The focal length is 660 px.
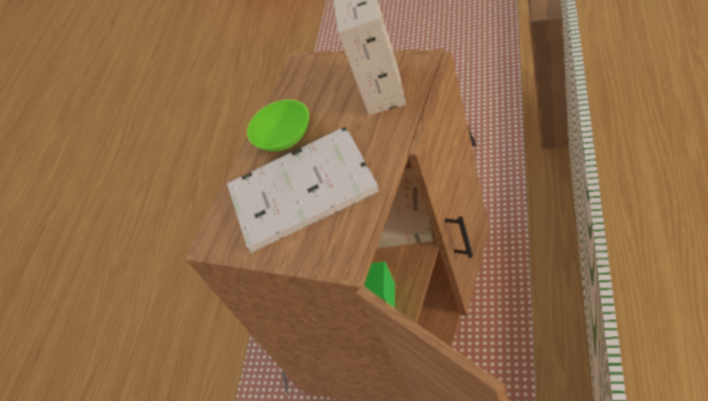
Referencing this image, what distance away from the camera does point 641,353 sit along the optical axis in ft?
6.868

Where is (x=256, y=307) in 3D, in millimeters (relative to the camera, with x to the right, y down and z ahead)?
(-165, 181, 1100)

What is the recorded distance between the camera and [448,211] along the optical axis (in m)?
1.216

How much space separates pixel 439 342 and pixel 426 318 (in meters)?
0.625

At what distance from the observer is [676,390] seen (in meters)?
2.000

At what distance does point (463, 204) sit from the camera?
1313 millimetres

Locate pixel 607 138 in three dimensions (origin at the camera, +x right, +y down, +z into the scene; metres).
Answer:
(0.996, -0.242, 2.635)

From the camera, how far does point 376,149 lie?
1.055 m

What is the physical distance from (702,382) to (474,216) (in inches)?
43.36

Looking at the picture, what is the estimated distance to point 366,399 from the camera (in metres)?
1.320

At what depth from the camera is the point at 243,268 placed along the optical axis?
0.982m

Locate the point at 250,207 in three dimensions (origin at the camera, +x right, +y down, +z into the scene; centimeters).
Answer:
(-16.4, 1.0, 103.7)

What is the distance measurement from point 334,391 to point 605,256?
59.7cm

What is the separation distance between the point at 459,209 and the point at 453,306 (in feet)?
0.870

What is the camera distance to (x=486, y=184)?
1628 mm

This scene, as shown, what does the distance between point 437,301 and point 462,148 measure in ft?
1.233

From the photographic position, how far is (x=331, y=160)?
1049 millimetres

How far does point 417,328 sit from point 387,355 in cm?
26.2
